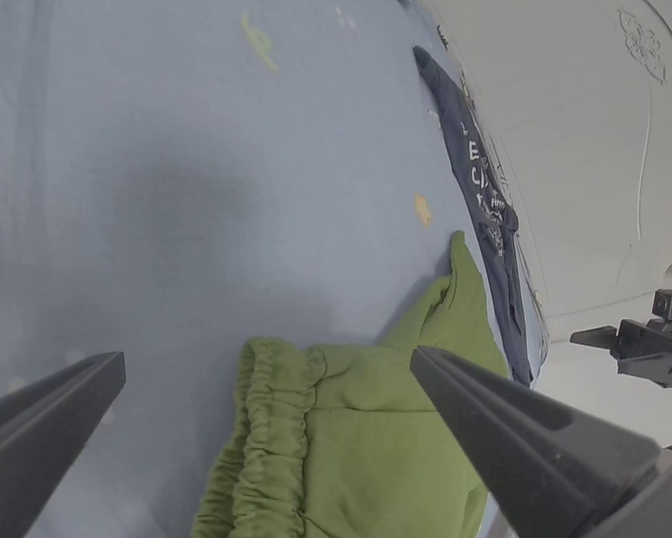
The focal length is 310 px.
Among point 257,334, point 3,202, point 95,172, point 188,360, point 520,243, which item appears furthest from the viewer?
point 520,243

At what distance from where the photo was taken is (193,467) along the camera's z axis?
0.104 metres

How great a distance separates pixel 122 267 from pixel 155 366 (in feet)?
0.124

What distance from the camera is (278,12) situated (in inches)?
7.84

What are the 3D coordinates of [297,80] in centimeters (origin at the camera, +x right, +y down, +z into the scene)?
(-2.3, -13.5, 19.7)

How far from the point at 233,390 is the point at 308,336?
0.049m

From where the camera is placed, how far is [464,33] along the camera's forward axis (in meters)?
0.815

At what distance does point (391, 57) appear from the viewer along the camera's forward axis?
1.260 ft

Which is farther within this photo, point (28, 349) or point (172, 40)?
point (172, 40)

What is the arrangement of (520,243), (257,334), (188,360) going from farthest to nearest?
1. (520,243)
2. (257,334)
3. (188,360)

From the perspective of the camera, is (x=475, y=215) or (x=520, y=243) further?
(x=520, y=243)

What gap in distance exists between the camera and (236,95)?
0.489 ft

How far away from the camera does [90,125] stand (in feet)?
0.284

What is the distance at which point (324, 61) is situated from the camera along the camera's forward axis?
234 millimetres

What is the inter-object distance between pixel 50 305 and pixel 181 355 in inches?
1.98

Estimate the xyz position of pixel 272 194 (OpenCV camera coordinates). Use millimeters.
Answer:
(-33, -39, 159)

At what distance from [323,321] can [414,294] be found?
115mm

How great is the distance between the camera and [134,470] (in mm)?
86

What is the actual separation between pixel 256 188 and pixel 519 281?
708 mm

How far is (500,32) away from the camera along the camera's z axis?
74.4 centimetres

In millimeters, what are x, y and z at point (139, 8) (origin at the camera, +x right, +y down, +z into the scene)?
(-97, -133, 104)

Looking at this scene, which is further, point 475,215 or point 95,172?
point 475,215

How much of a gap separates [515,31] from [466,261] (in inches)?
33.83
